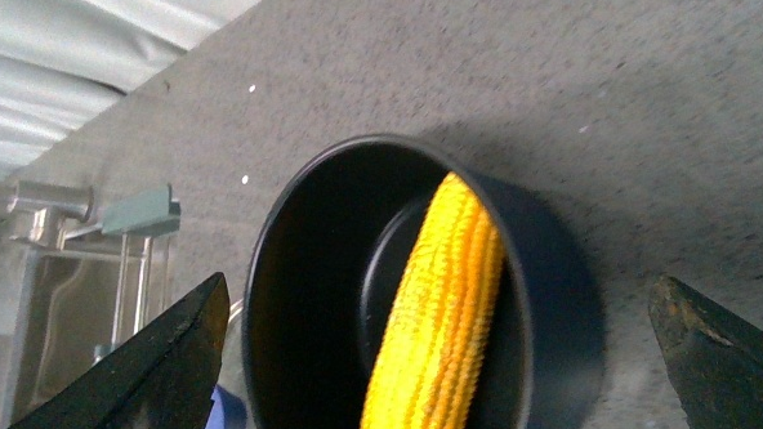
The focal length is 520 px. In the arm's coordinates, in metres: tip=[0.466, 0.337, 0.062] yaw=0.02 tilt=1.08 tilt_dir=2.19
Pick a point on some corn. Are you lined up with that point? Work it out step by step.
Corn: pixel (429, 358)
Where the gripper would land if it went straight down: (691, 308)
Gap right in the picture ≈ -0.095 m
Gap up in the picture ≈ -0.023 m
Picture right, in the arm's axes = (cos(yaw), sin(yaw)) = (cos(0.02), sin(0.02)) = (1.000, 0.020)
Picture up, in the arm's axes = (-sin(yaw), cos(yaw)) = (-0.020, 1.000)
Move = gap right × picture right + gap up × picture up = -0.095 × (1.000, 0.020) + (-0.023) × (-0.020, 1.000) = (-0.095, -0.025) m
Goal = tip + move = (0.466, 0.337) + (-0.095, -0.025) = (0.371, 0.312) m
Distance to move = √((-0.095)² + (-0.025)²) = 0.098 m
Lined up (within 0.02 m)? 0.098 ≥ 0.02, so no
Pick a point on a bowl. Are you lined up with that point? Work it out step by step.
Bowl: pixel (338, 236)
Where the gripper would land if it went straight down: (691, 308)
Gap right in the picture ≈ -0.174 m
Gap up in the picture ≈ 0.042 m
Picture right, in the arm's axes = (cos(yaw), sin(yaw)) = (cos(0.02), sin(0.02)) = (1.000, 0.020)
Picture up, in the arm's axes = (-sin(yaw), cos(yaw)) = (-0.020, 1.000)
Move = gap right × picture right + gap up × picture up = -0.174 × (1.000, 0.020) + 0.042 × (-0.020, 1.000) = (-0.175, 0.039) m
Goal = tip + move = (0.466, 0.337) + (-0.175, 0.039) = (0.291, 0.376) m
Distance to move = √((-0.175)² + 0.039²) = 0.179 m
Lined up (within 0.02 m)? 0.179 ≥ 0.02, so no
